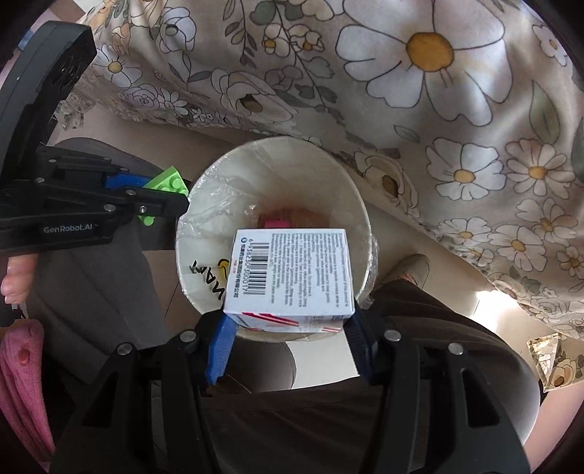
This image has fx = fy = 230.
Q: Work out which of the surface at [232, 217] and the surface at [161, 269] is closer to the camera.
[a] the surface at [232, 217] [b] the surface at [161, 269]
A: [a] the surface at [232, 217]
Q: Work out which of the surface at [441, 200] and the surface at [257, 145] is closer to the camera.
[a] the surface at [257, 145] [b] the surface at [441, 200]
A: [b] the surface at [441, 200]
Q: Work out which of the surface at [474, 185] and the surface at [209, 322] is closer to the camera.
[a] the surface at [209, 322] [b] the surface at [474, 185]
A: [a] the surface at [209, 322]
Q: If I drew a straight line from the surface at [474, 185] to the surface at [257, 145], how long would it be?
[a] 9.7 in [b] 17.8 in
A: [a] 9.7 in
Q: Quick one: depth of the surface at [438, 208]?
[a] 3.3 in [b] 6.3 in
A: [b] 6.3 in
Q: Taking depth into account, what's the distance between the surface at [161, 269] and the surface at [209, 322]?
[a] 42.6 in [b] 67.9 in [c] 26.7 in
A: [c] 26.7 in
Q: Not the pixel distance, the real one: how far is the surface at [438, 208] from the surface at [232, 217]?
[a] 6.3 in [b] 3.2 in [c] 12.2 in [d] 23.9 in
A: [c] 12.2 in
